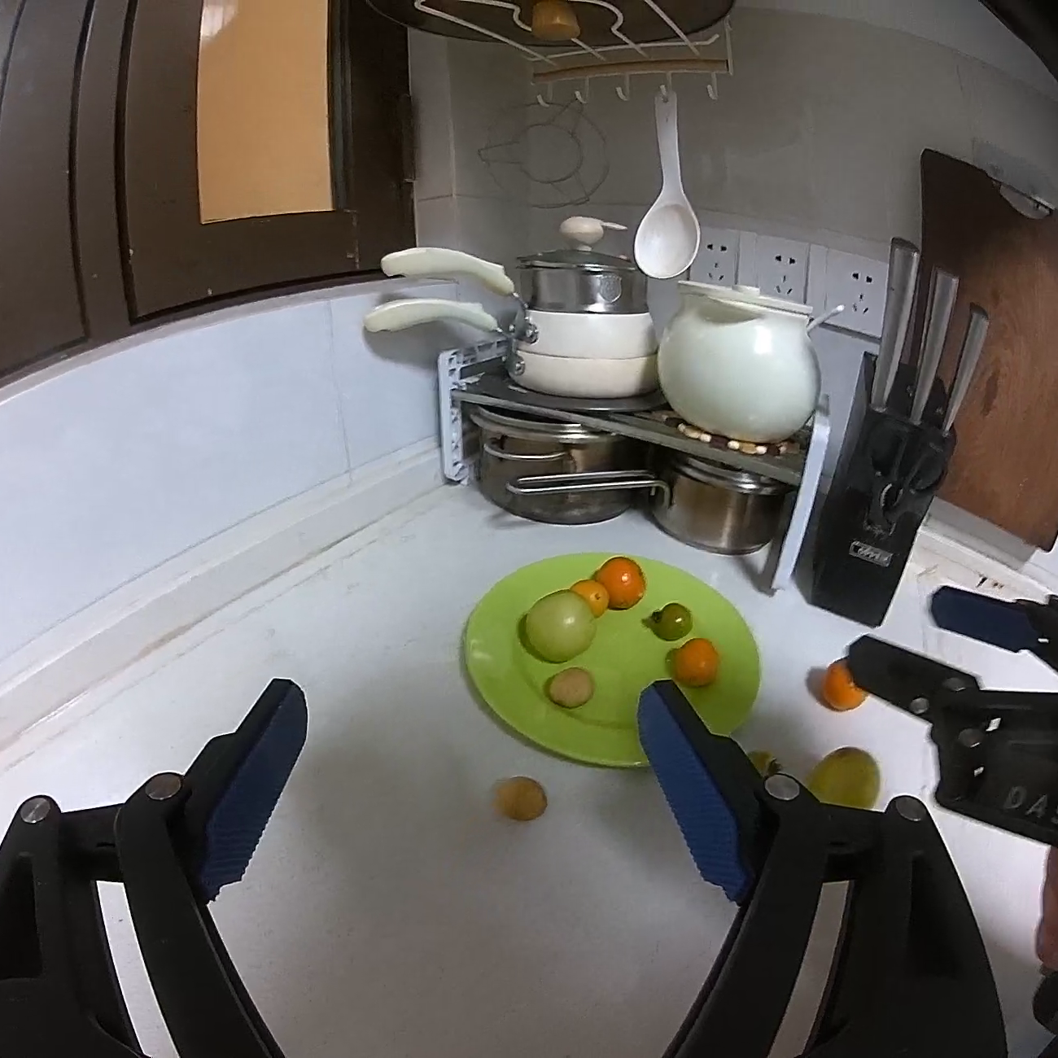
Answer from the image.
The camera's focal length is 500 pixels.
Query: Could you tell me the width of the green tomato at 557,626? Roughly is fine. Use a full sentence.
Result: The real-world width of the green tomato at 557,626 is close to 50 millimetres.
Query: Quick one: the pot rack at 470,373 or the orange at 620,574, which is farther out from the camera? Use a full sentence.
Result: For the orange at 620,574 versus the pot rack at 470,373, the deeper object is the pot rack.
